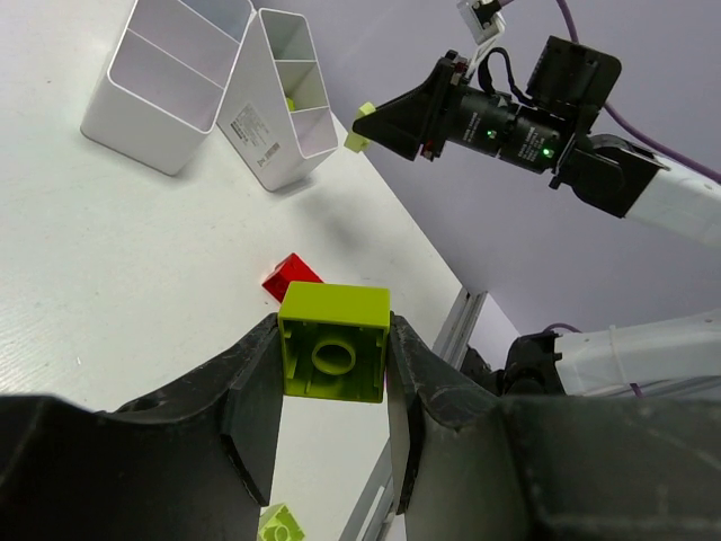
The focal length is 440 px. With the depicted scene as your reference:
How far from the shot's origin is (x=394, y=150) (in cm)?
47.5

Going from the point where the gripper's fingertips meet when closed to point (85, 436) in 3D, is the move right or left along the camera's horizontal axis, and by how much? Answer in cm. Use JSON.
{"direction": "left", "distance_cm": 2.1}

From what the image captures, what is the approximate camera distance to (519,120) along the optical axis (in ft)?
1.39

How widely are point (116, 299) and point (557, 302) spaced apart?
0.73 m

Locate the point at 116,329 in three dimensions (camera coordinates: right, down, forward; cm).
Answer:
(-18.2, 4.2, 33.9)

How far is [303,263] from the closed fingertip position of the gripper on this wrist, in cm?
33.5

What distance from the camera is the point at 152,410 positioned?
6.9cm

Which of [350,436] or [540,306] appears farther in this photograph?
[540,306]

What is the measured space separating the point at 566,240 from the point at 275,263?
529mm

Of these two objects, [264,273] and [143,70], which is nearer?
[143,70]

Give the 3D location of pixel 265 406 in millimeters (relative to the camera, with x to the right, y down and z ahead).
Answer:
(-22, 33, 112)

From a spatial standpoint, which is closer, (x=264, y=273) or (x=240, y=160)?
(x=264, y=273)

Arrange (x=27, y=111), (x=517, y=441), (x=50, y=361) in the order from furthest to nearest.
(x=27, y=111) → (x=50, y=361) → (x=517, y=441)

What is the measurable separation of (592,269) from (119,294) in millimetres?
730

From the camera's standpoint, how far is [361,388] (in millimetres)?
142

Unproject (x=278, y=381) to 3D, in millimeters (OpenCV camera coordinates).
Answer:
(-22, 31, 130)

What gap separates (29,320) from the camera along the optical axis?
30.1 centimetres

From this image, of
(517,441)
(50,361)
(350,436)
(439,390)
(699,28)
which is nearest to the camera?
(517,441)

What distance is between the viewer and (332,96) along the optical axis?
81.4cm

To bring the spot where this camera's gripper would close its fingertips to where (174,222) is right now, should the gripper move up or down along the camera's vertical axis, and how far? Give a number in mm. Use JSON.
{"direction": "up", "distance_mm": 67}

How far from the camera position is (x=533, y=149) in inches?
17.00

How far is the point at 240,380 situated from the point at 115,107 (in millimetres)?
374

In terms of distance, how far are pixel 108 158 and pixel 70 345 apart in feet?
0.61

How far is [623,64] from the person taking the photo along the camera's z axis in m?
0.63

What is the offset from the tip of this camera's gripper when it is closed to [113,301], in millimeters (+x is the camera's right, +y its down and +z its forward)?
(-183, 4, 198)

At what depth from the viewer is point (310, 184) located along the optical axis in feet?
2.02

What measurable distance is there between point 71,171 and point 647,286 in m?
0.83
